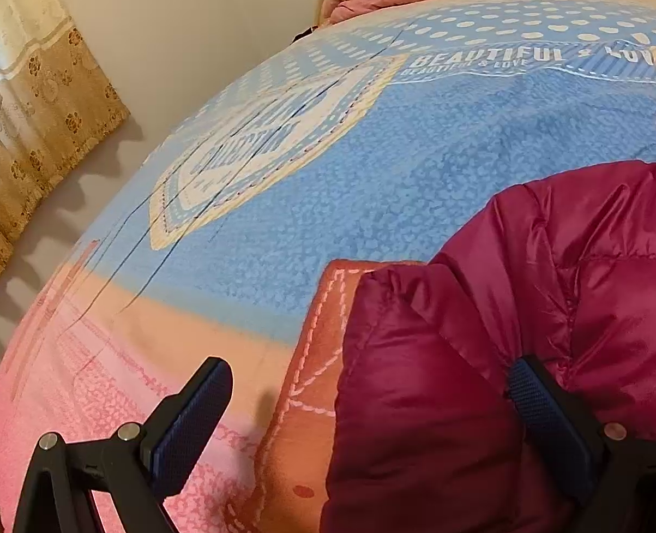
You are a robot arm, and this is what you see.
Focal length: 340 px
The camera is separated from the point at <224, 456> by twelve centimetres.
From where the picture was taken, the point at <263, 429> is about twelve centimetres away.
The point at <637, 153> sits twelve centimetres from the camera.
The distance from the point at <593, 262> to the point at <263, 429> is thirteen centimetres.
A string stretched from the point at <193, 213> to the point at <224, 456> would measure twenty-three centimetres.
The camera sees the point at <593, 262> at a depth of seven centimetres.
Between the point at <193, 213> and the point at <583, 112>, the one more in the foreground is the point at <583, 112>.
